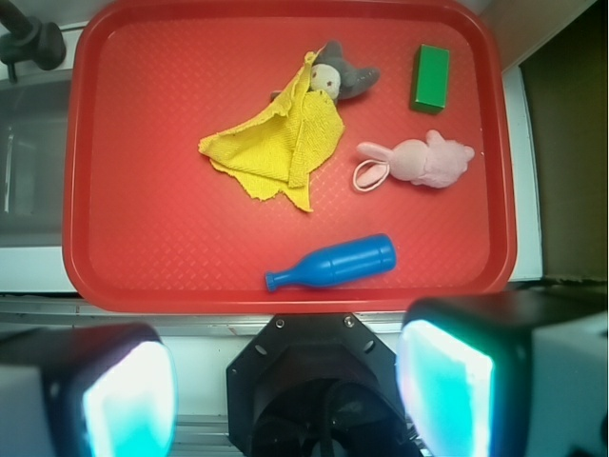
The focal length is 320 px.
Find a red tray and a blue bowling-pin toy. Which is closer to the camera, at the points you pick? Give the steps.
Red tray: at (96, 190), depth ≈ 28.1 cm
Blue bowling-pin toy: at (333, 263), depth ≈ 25.4 cm
Depths: 25.4 < 28.1
Closer to the camera: blue bowling-pin toy
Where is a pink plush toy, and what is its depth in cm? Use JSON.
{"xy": [419, 160], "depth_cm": 25.5}
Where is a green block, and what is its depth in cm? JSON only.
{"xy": [430, 78], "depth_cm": 27.8}
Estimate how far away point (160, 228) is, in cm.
28.0
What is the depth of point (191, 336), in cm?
27.9
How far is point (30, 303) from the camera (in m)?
0.281
